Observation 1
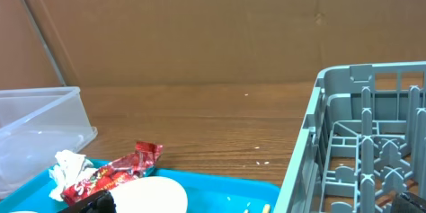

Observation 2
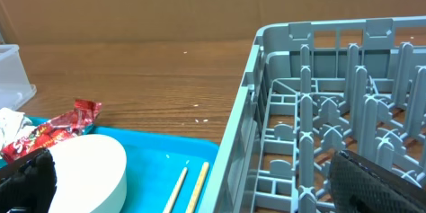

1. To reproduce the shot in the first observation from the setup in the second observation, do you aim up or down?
Up.
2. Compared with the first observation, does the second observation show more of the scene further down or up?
Down.
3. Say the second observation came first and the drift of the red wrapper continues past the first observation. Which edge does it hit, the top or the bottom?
The bottom.
